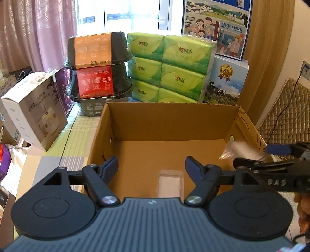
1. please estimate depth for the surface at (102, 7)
about 983 millimetres
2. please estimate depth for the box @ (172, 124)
about 356 millimetres
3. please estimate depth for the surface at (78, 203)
about 52 millimetres
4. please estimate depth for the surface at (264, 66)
about 557 millimetres
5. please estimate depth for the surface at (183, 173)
about 328 millimetres
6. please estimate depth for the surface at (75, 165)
about 324 millimetres
